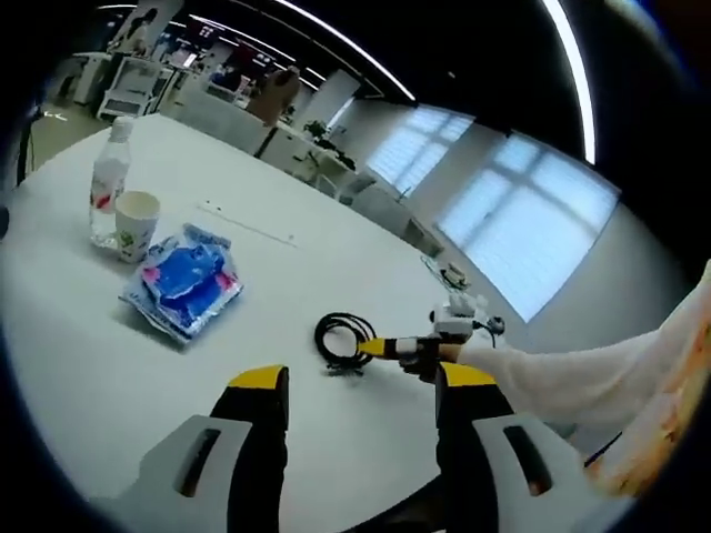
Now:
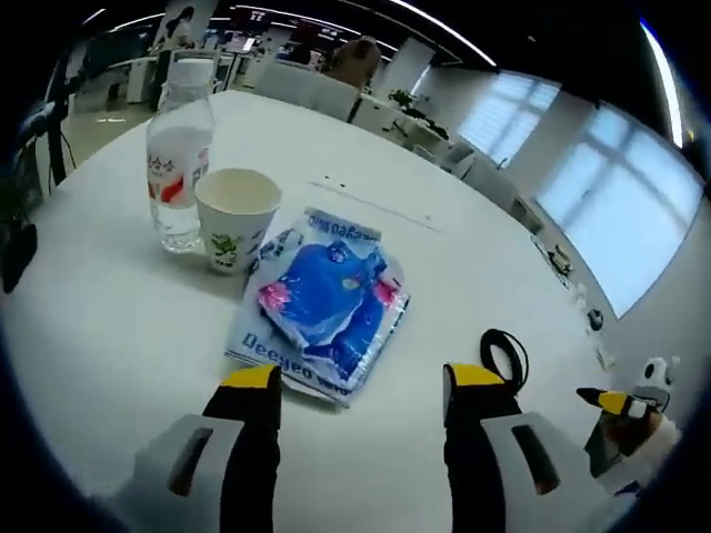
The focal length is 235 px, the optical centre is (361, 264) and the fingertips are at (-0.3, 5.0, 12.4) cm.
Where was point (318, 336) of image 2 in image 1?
[169, 294]
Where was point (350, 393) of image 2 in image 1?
[190, 338]
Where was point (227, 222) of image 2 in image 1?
[129, 223]
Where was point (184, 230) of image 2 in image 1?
[107, 231]
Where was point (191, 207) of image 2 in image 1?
[112, 214]
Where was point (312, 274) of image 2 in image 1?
[176, 264]
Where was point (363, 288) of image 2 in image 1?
[205, 273]
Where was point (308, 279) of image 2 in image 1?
[172, 266]
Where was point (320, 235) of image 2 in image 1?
[190, 242]
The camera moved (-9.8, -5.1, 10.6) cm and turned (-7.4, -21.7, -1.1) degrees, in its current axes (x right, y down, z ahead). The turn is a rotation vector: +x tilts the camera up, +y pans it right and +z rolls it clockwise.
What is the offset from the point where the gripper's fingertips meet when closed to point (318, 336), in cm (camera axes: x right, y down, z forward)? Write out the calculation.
In image 1: (169, 294)
Lens distortion: too large to triangulate
Depth ≈ 16.6 cm
Right of the camera ≈ -3.2 cm
Down from the camera ≈ 5.3 cm
From the fingertips = (right, down, depth) − fingertips = (-3.2, 5.3, 16.6) − (-0.3, 5.0, 12.4) = (-2.9, 0.3, 4.2) cm
Between the fingers? no
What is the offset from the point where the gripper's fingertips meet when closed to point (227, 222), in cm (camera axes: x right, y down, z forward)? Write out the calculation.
In image 1: (129, 223)
Lens distortion: too large to triangulate
Depth ≈ 14.6 cm
Right of the camera ≈ -9.6 cm
Down from the camera ≈ -3.0 cm
From the fingertips = (right, down, depth) − fingertips = (-9.6, -3.0, 14.6) − (-0.3, 5.0, 12.4) = (-9.3, -8.0, 2.2) cm
Between the fingers? no
